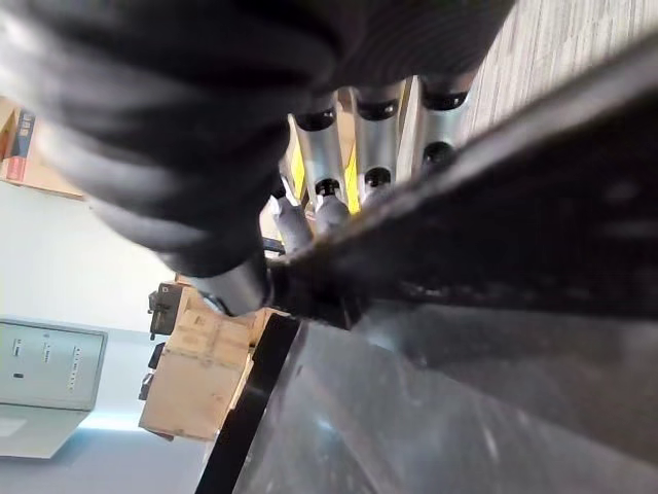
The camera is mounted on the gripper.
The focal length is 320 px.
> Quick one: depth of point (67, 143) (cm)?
Approximately 5.7cm.
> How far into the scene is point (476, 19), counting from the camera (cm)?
Somewhere near 6.8cm.
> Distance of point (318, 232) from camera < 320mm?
Yes
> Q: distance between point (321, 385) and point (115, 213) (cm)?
That's roughly 15.8cm.
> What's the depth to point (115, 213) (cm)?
6.8cm from the camera.
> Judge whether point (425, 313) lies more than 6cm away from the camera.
Yes
